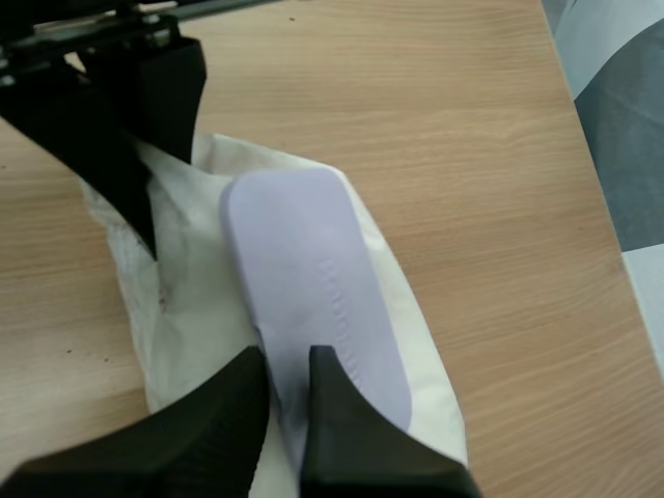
1. How much is the distance from the table at pixel (436, 104) to point (7, 257) in inches? Not visible? Then just say 'absent'.
Straight line: 10.4 in.
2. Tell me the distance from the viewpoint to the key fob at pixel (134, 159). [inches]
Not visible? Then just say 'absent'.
absent
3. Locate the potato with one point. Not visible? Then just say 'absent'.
absent
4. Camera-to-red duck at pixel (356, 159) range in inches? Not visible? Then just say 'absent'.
absent
